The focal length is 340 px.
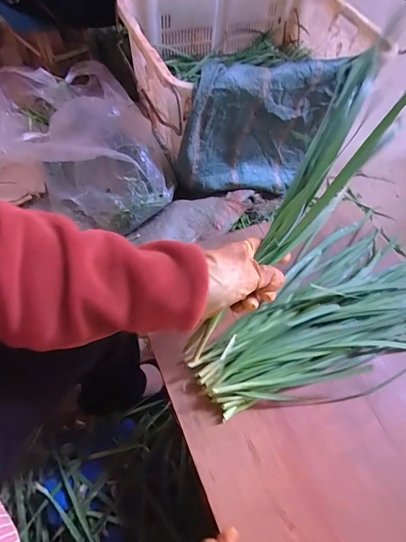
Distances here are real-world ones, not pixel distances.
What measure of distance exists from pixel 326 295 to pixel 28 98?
113.6cm

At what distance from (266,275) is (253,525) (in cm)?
26.2

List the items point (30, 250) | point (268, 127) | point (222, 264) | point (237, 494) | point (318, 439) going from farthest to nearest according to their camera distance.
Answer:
point (268, 127), point (318, 439), point (237, 494), point (222, 264), point (30, 250)

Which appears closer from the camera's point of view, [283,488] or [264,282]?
[264,282]

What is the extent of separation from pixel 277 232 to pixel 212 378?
0.615 ft

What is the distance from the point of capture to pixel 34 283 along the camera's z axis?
274mm

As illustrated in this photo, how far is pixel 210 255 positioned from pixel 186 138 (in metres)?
0.567

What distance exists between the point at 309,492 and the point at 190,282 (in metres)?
0.283

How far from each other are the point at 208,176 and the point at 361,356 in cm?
63.5

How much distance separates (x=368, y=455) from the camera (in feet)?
1.321

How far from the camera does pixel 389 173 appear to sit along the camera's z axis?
1132 mm

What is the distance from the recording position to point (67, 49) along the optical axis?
1.120 meters

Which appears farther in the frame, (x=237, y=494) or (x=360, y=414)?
(x=360, y=414)

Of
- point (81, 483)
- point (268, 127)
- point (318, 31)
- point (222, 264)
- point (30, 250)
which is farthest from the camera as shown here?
point (318, 31)

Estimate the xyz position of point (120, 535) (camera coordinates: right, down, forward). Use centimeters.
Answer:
(-12.3, 39.3, 50.5)

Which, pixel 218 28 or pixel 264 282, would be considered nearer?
pixel 264 282

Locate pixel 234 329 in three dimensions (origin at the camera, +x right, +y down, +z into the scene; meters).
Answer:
(0.040, 0.075, 0.430)

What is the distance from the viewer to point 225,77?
2.424ft

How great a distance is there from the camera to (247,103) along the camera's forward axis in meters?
0.794

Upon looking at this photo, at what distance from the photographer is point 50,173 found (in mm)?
976

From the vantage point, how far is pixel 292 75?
794mm

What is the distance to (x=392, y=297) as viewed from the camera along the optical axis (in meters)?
0.495

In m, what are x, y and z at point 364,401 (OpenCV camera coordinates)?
(0.203, 0.164, 0.428)
